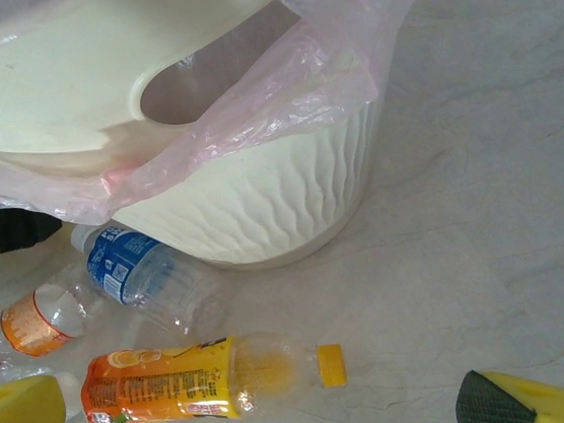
What is the current distance between the fingertips and the blue-labelled bottle at (128,266) (inches)? A rough figure will do. Answer in JSON.
Answer: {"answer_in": 10}
The orange-labelled bottle at (162,383): nearer than 3.8 in to the end effector's fingertips? Answer in JSON.
Answer: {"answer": false}
the depth at the bin at (269,194) (inches)? A rough figure will do. Answer in JSON.
Answer: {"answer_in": 8}
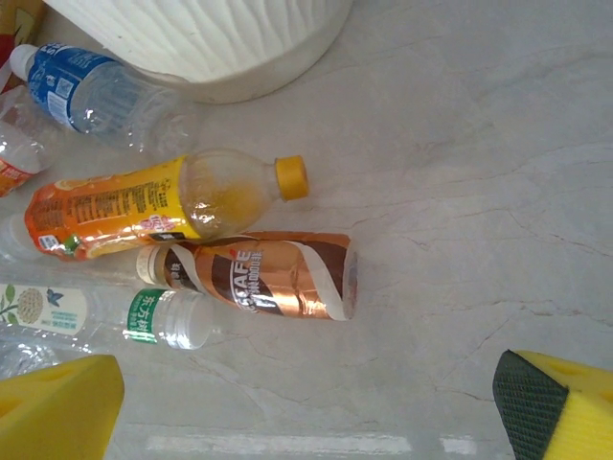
What is the current distance between the fingertips and the copper-brown coffee bottle at (259,278) (inches)? A rough figure will do. Answer in JSON.
Answer: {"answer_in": 6}
The orange-labelled bottle at (144,207): nearer than 6 in to the end effector's fingertips? Answer in JSON.
Answer: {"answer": false}
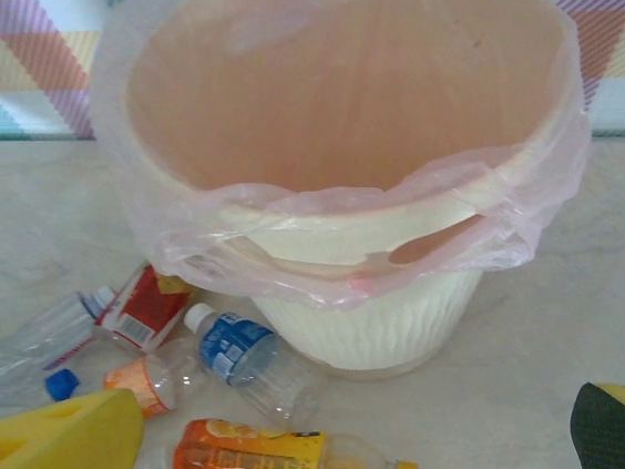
What is the current distance between the fingertips and the orange-labelled bottle at (249,460) (inches)? A rough figure will do. Answer in JSON.
Answer: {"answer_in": 12}
The blue-labelled bottle at (238,349): nearer than 7 in to the end effector's fingertips? Answer in JSON.
Answer: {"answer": false}
